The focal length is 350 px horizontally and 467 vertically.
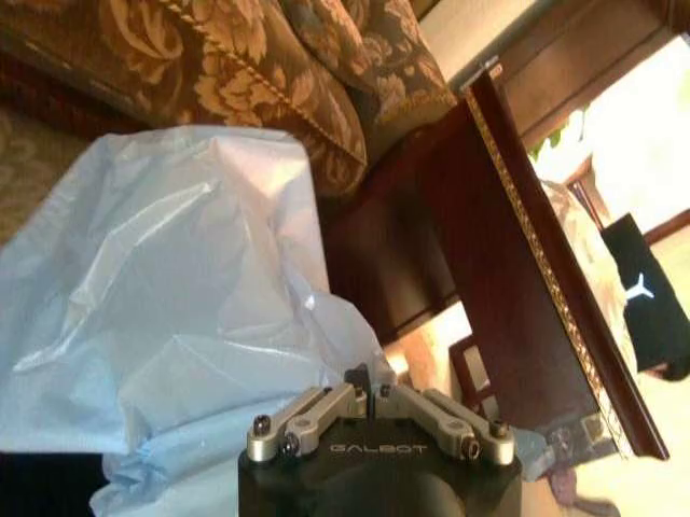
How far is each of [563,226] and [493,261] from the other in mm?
111

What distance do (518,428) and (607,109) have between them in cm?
276.1

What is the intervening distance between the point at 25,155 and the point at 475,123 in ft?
3.00

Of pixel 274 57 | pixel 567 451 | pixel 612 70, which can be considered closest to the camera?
pixel 567 451

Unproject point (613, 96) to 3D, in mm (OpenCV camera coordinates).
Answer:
(1903, -898, 2496)

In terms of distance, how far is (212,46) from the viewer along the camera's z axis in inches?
26.61

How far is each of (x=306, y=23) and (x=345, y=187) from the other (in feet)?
1.30

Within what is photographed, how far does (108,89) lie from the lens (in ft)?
2.07

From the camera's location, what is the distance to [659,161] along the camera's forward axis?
2.34m

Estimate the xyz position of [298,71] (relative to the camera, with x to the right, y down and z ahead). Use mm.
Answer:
(-131, -365, 889)

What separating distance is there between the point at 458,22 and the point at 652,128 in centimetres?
143.1

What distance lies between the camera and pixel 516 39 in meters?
2.26

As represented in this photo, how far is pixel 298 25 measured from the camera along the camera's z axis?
99.4 cm

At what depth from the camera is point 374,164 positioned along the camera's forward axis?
1.27 meters

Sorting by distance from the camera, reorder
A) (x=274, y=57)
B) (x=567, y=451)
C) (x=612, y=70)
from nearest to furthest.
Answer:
(x=567, y=451) < (x=274, y=57) < (x=612, y=70)

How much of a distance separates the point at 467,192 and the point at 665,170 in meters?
2.59

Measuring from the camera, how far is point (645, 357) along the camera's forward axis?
110.4 cm

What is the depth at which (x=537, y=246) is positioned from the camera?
0.53 metres

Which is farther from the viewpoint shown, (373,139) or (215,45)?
(373,139)

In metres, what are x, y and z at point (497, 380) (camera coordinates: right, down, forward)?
(0.227, 0.136, 0.534)

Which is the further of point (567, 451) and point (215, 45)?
point (215, 45)

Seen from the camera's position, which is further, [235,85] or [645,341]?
[645,341]

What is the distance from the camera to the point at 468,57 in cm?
243.0
